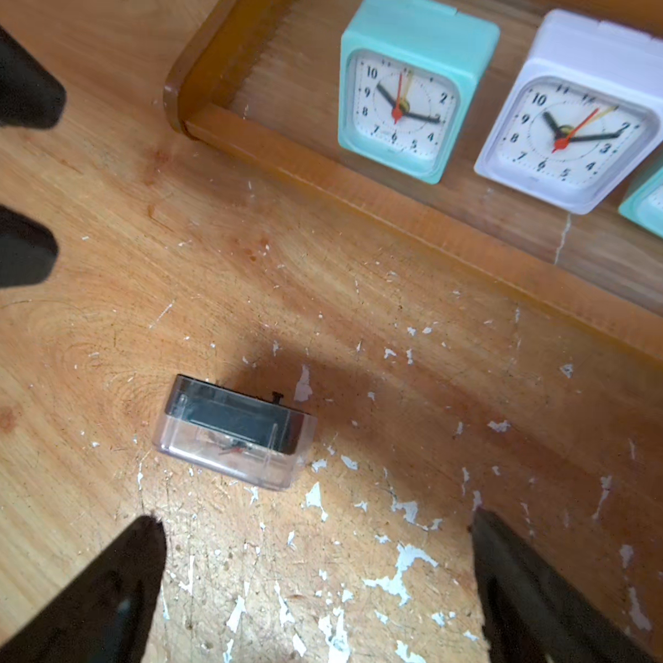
Q: Please report the left/right offset of the white square clock @ (604, 86) from the gripper.
A: 10.9 centimetres to the right
Q: Could you tell me how far to the left or right the white dial @ (405, 100) is from the fingers?
A: 3.9 centimetres to the right
Q: Say how the jaws should travel, in their own frame, to arrive at the teal clock @ (416, 49).
A: 4.0 centimetres to the right, then 11.3 centimetres up, then 11.8 centimetres forward
Q: In the direction the fingers point, how far is the white square clock @ (604, 86) ahead of the jaws?
A: 10.1 centimetres
Q: How far is it, along the gripper's heading, from the fingertips to the white dial @ (405, 100)?
A: 12.9 centimetres
